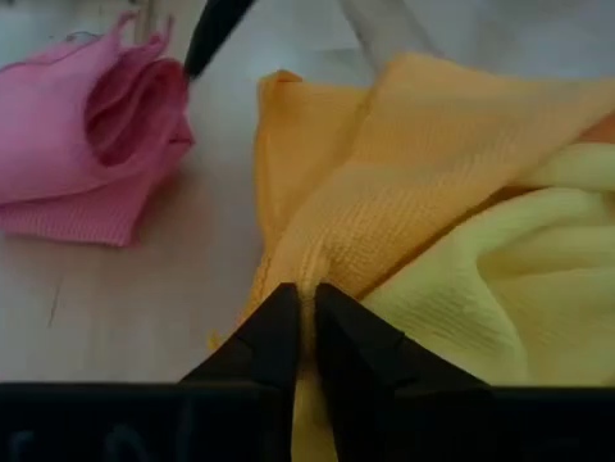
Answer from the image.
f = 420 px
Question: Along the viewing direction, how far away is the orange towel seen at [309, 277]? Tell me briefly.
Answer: It's about 107 mm away.

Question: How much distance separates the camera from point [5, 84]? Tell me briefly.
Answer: It's roughly 145 mm from the lens.

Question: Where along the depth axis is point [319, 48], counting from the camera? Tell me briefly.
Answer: About 261 mm.

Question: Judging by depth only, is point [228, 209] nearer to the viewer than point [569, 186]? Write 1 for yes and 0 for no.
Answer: 0

